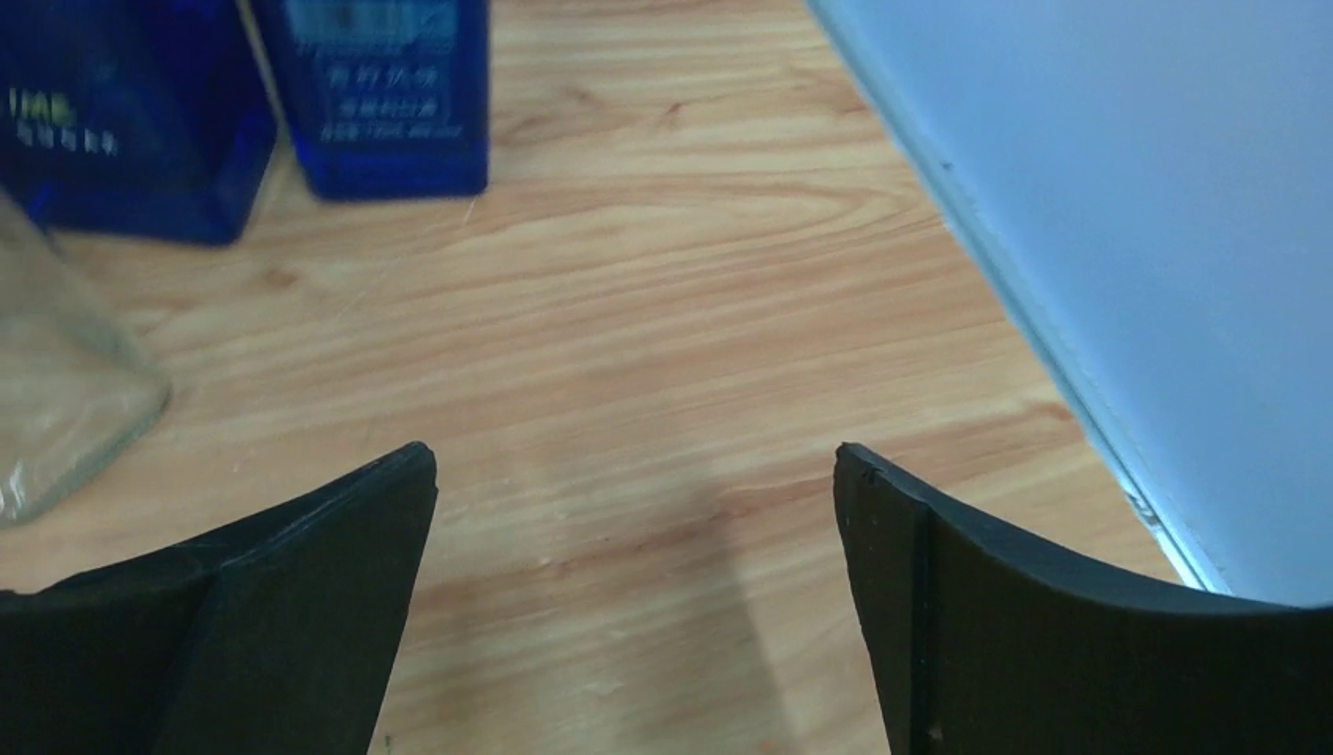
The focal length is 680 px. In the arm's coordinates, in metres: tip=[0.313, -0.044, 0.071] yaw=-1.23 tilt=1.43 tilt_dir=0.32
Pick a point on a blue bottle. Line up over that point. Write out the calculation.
Blue bottle: at (381, 62)
Spot straight below the gripper: (601, 542)
Offset right in the image ≈ -0.076 m
Offset up in the image ≈ 0.110 m
Image right, in the arm's axes = (cos(yaw), sin(yaw)) = (cos(-1.23), sin(-1.23)) = (0.334, -0.942)
Image up, in the arm's axes = (-sin(yaw), cos(yaw)) = (0.942, 0.334)
Move = offset right × image right + offset up × image up = -0.076 × (0.334, -0.942) + 0.110 × (0.942, 0.334) = (0.078, 0.108) m
Goal = tip + move = (0.313, -0.044) + (0.078, 0.108) = (0.391, 0.064) m
Distance to move = √(0.078² + 0.108²) = 0.133 m
Lined up to begin with (within 0.02 m)? 0.133 ≥ 0.02, so no
